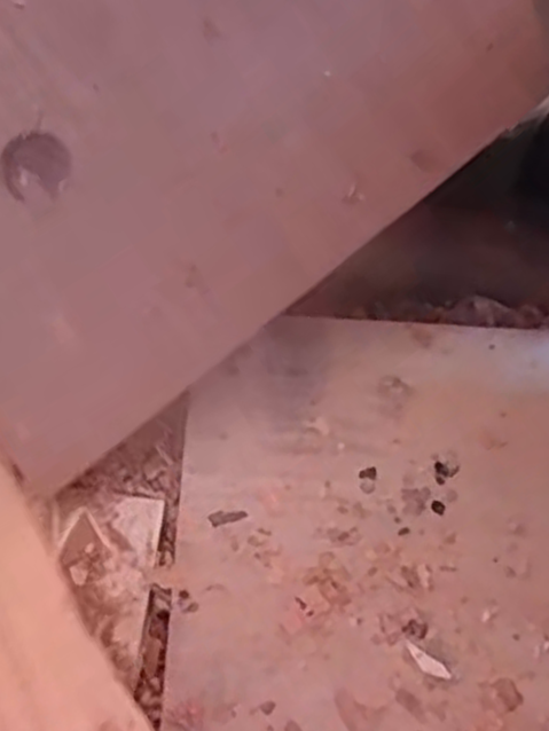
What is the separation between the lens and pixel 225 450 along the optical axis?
1.702 feet

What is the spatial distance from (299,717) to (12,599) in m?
0.171

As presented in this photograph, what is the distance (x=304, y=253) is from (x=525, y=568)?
0.693 ft

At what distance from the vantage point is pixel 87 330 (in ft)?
1.619

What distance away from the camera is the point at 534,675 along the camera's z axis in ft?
1.555

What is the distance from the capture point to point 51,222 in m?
0.486

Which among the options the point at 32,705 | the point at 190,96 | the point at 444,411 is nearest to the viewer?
the point at 32,705

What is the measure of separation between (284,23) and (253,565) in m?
0.304

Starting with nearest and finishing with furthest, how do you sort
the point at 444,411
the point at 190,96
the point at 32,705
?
the point at 32,705 < the point at 190,96 < the point at 444,411

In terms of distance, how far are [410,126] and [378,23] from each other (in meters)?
0.063

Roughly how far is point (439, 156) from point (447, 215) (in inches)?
3.71

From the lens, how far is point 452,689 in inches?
18.45

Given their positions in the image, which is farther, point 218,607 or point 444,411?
point 444,411

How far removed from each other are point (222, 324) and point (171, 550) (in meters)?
0.131

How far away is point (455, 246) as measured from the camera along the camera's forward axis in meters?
0.585

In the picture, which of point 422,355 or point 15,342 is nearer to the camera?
point 15,342

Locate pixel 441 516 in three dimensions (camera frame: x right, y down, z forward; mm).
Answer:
(93, 84, 507)

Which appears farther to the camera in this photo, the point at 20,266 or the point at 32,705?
the point at 20,266

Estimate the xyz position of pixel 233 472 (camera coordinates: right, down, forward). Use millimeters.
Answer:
(-25, 62, 513)

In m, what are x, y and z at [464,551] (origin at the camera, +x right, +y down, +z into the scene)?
(0.104, 0.102, 0.500)

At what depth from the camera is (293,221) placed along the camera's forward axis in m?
0.485

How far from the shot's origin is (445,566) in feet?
1.626

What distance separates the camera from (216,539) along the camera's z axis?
1.620ft
